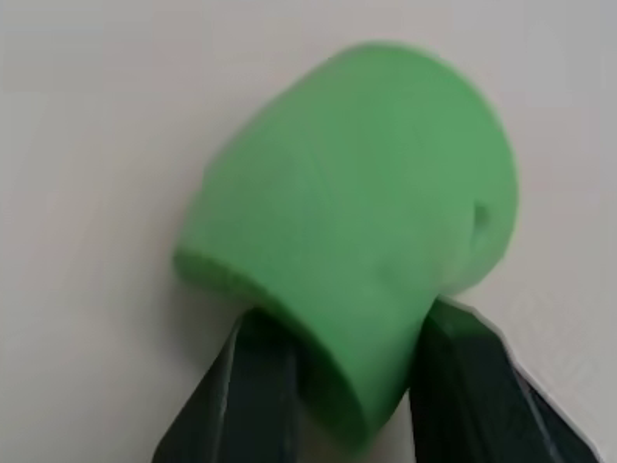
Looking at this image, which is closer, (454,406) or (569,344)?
(454,406)

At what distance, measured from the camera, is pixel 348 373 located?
72mm

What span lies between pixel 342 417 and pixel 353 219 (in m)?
0.026

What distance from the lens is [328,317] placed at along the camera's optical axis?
0.072 meters

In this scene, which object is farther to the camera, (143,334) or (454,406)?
(143,334)

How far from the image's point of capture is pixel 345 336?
0.237 ft

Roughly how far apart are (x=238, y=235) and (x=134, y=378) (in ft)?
0.096

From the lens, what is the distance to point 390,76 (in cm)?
9.2

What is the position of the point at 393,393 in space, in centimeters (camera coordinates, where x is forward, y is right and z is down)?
(7.7, 1.1, 2.1)

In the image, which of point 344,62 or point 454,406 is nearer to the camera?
point 454,406

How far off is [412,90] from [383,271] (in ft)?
0.095

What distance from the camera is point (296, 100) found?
0.297 ft

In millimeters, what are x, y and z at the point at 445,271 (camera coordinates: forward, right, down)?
(87, 19, 6)

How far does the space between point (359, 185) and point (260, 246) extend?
0.054 feet

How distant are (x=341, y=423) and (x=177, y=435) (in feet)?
0.078

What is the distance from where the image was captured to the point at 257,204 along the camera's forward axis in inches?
3.18

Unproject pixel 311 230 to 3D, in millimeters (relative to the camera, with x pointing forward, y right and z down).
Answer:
(79, 0, 0)

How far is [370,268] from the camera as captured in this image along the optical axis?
0.078m

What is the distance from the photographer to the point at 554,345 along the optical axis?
107 millimetres

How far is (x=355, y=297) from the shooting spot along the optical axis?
0.242 feet

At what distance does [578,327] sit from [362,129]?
0.185 ft
